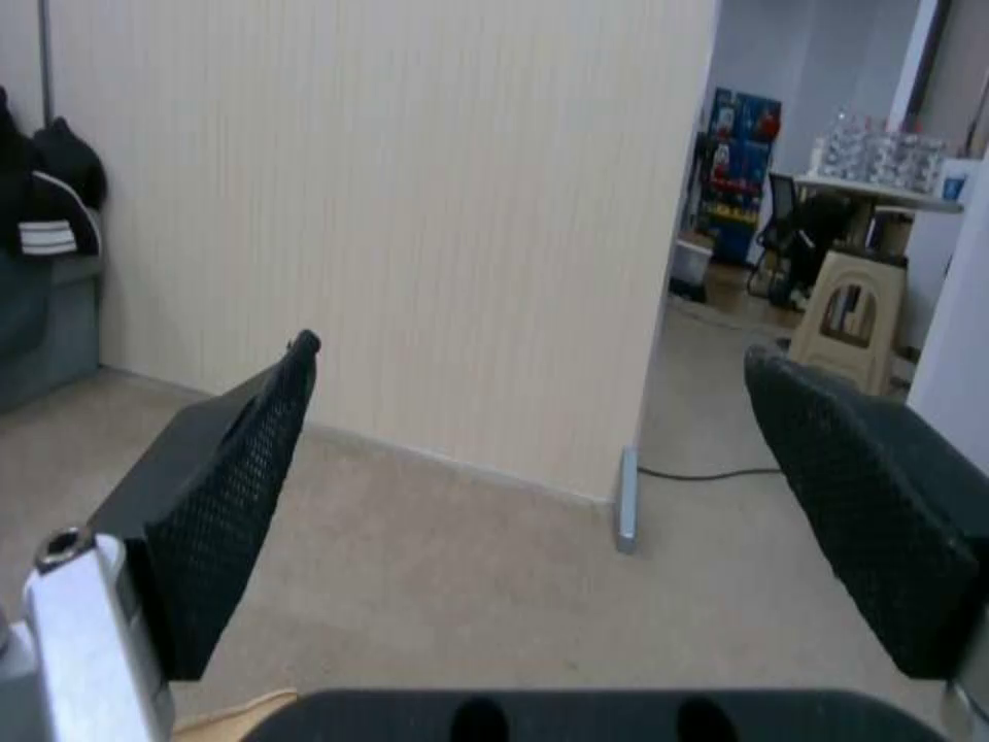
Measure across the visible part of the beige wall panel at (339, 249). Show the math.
True size ≈ 118.6 cm
Edge pixels: (110, 249), (668, 249)
Apparent size = 668 - 110 = 558 px
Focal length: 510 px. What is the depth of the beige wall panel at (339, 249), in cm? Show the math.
Depth = focal length * true size / apparent size = 510 * 118.6 / 558 = 108.4 cm
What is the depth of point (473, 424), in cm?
107.8
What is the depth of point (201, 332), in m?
1.112
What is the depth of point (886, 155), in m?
2.552
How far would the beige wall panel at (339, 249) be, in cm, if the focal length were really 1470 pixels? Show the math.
Depth = focal length * true size / apparent size = 1470 * 118.6 / 558 = 312.4 cm
